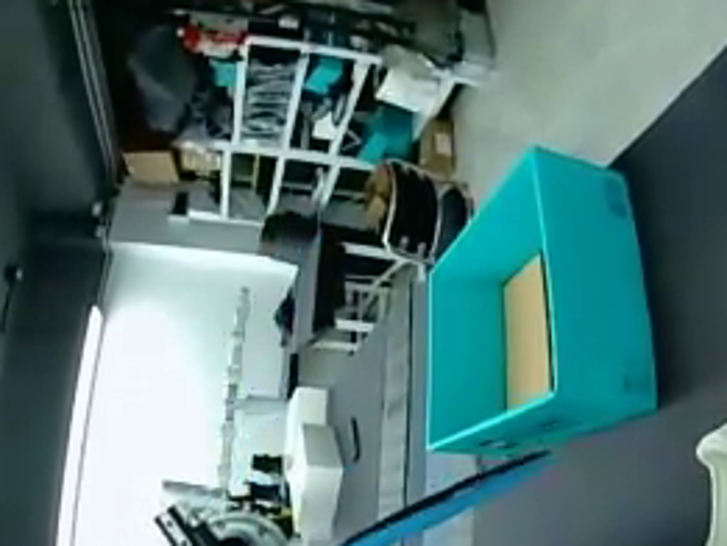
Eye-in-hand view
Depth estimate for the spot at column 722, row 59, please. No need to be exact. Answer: roughly 0.5 m
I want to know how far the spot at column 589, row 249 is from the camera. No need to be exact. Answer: roughly 0.6 m
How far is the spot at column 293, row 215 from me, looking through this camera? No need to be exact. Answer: roughly 5.0 m
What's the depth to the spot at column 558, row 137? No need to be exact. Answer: roughly 2.4 m
